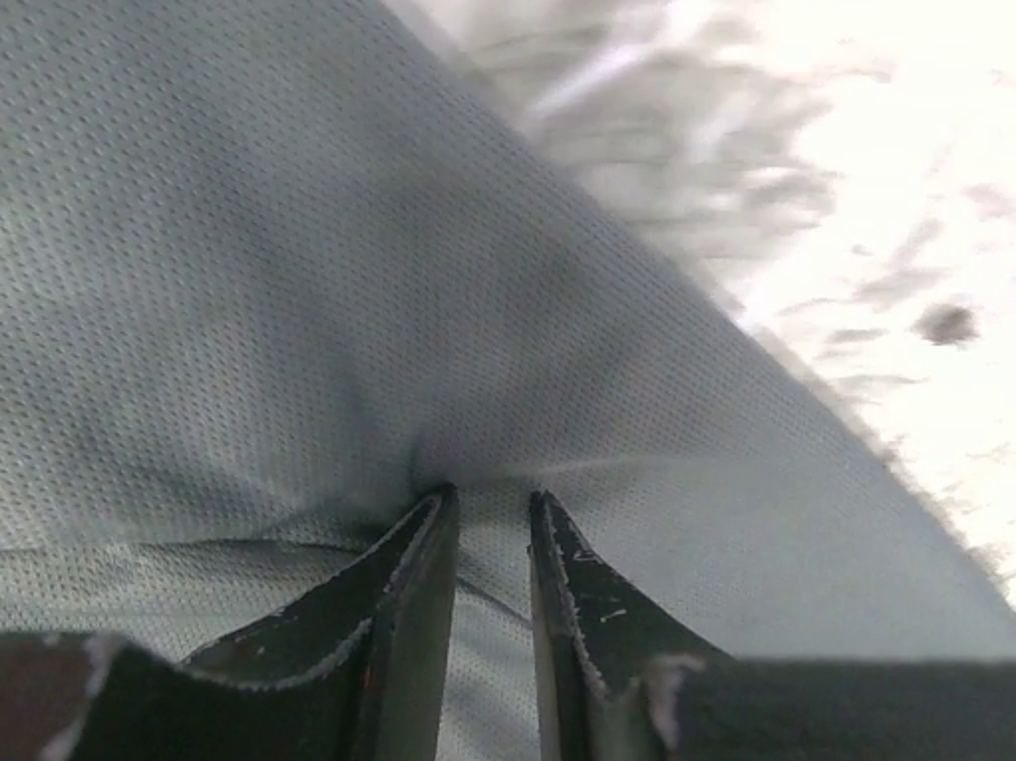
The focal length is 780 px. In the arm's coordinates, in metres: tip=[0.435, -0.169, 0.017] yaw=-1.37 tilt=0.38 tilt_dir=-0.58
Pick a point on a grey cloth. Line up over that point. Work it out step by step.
Grey cloth: at (235, 281)
Going straight down, the gripper lands at: (485, 490)
Error right in the image ≈ -0.038 m
Error up in the image ≈ 0.050 m
Image right, in the arm's axes = (cos(yaw), sin(yaw)) = (cos(-1.37), sin(-1.37)) = (0.199, -0.980)
Image up, in the arm's axes = (-sin(yaw), cos(yaw)) = (0.980, 0.199)
Move = error right × image right + error up × image up = -0.038 × (0.199, -0.980) + 0.050 × (0.980, 0.199) = (0.041, 0.047) m
Goal = tip + move = (0.435, -0.169) + (0.041, 0.047) = (0.476, -0.122) m
Length of the move = √(0.041² + 0.047²) = 0.062 m
Lined up before the move (within 0.02 m)? 0.062 ≥ 0.02, so no
